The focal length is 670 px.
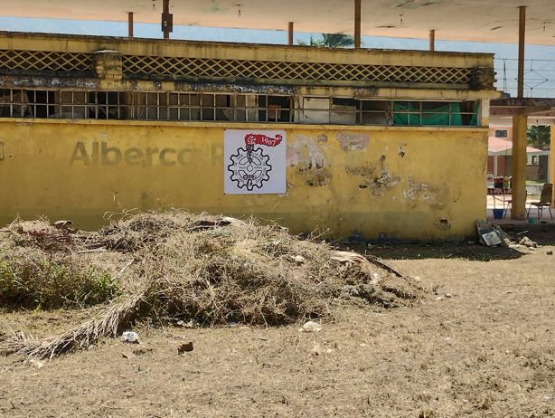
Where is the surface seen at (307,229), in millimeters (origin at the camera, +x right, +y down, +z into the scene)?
(574, 385, 12602)

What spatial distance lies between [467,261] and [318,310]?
517 cm

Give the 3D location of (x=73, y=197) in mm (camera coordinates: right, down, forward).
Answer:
(-3546, -197, 11570)

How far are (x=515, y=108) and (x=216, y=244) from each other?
38.6 feet

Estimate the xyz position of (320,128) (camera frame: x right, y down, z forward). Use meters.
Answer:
(0.80, -1.50, 12.45)

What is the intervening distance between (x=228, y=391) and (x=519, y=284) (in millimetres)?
5762

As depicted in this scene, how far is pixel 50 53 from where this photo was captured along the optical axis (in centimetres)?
1123

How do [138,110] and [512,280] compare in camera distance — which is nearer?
[512,280]

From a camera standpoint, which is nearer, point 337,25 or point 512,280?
point 512,280

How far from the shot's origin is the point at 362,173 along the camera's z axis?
502 inches

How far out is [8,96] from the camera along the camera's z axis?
11203 millimetres

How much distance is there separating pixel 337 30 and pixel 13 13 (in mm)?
10029

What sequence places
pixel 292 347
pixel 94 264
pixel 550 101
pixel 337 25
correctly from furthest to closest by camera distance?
pixel 337 25 → pixel 550 101 → pixel 94 264 → pixel 292 347

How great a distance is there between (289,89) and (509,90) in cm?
873

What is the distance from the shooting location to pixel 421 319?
6.97 metres

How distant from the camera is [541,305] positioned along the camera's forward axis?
7762mm

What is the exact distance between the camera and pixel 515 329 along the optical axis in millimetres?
6559

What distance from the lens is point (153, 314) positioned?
258 inches

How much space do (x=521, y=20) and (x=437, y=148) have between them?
6360 millimetres

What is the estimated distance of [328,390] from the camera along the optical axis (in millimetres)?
4766

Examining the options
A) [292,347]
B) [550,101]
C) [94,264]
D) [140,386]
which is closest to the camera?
[140,386]

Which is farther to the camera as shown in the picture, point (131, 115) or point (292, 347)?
point (131, 115)

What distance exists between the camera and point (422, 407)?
14.5 feet
